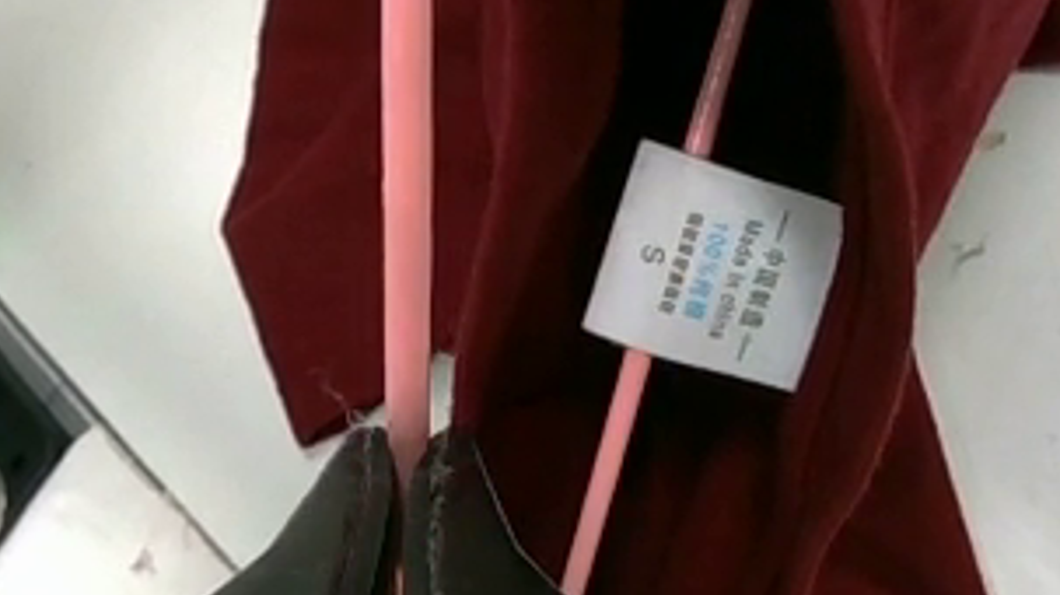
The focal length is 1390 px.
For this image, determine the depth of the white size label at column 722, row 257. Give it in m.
0.193 m
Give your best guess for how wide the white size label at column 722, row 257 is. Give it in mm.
33 mm
